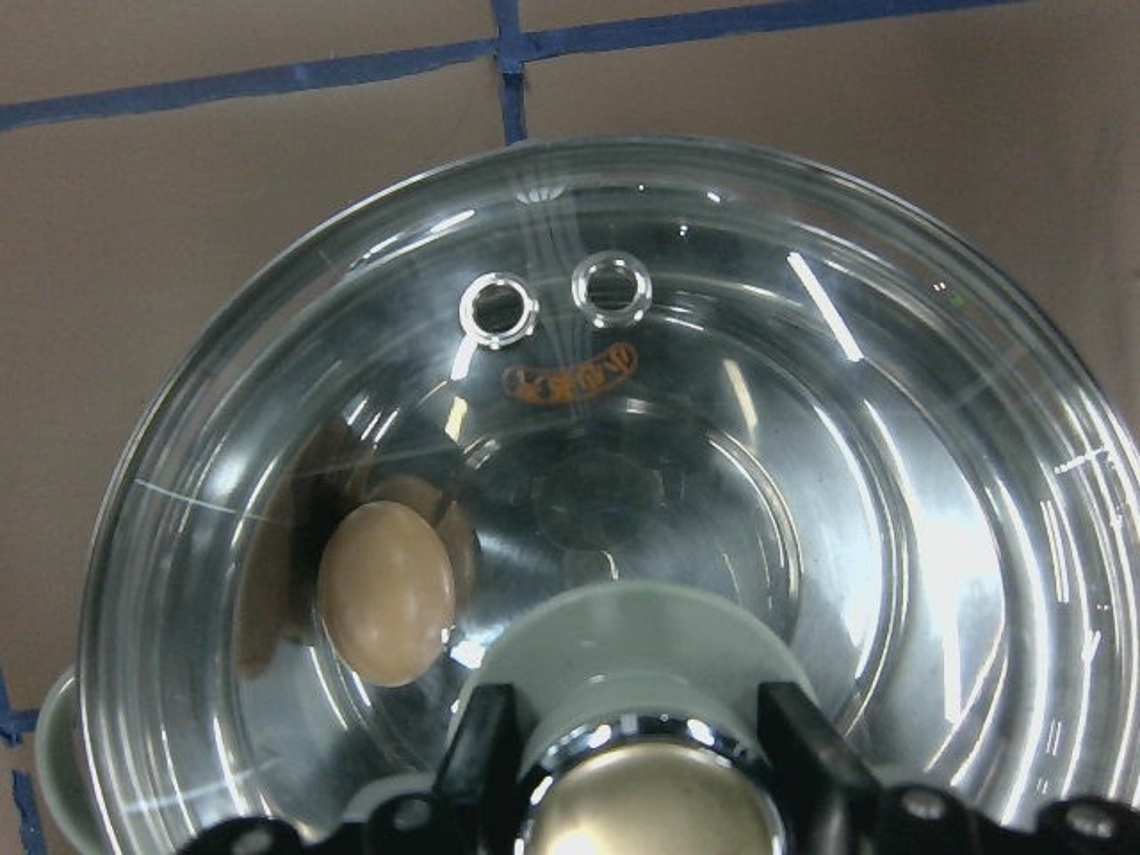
In the camera's frame, with x right, y down, z forward, what is the (x, y, z) position of the tan egg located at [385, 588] in centimeters?
(-5.7, 4.9, 25.3)
Where would the lid be in the camera's coordinate system (x right, y down, z forward)? Give x, y, z in centimeters.
(4.2, -1.9, 25.5)
